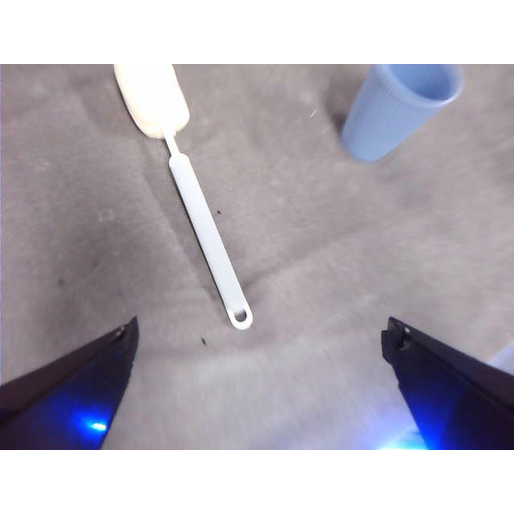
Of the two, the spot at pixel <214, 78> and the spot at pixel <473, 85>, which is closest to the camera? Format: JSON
{"value": "spot at pixel <214, 78>"}

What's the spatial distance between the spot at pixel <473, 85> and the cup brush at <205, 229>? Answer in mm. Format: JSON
{"value_mm": 442}

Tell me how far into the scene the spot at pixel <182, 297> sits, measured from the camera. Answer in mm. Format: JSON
{"value_mm": 313}

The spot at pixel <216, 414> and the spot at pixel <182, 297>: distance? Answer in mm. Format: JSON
{"value_mm": 98}

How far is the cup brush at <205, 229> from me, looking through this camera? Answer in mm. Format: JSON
{"value_mm": 319}

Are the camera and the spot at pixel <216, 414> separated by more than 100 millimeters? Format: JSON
{"value": true}

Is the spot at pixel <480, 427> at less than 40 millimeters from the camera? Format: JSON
{"value": false}

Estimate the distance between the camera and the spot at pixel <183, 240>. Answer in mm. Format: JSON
{"value_mm": 332}

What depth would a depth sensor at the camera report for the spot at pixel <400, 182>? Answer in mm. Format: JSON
{"value_mm": 413}

